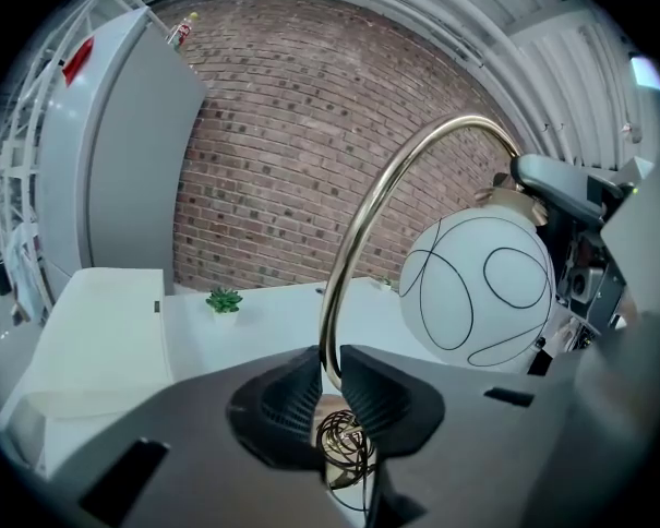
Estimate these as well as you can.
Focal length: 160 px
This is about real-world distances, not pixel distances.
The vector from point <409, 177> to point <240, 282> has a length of 1201 millimetres.
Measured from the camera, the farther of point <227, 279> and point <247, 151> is point <227, 279>.
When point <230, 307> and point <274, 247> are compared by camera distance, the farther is point <274, 247>.
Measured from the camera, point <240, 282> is 940 millimetres away.
